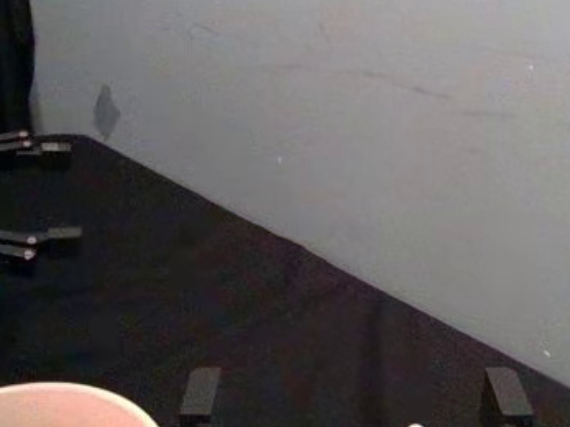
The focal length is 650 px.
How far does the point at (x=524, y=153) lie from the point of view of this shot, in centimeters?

42.7 centimeters.

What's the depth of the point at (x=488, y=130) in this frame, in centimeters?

44.3 centimeters.

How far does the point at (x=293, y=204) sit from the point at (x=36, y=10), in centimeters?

55.0 centimeters.

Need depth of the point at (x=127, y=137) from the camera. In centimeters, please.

82.8 centimeters.

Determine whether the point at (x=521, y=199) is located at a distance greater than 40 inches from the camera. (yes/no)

No.

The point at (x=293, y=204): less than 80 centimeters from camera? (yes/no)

Yes.

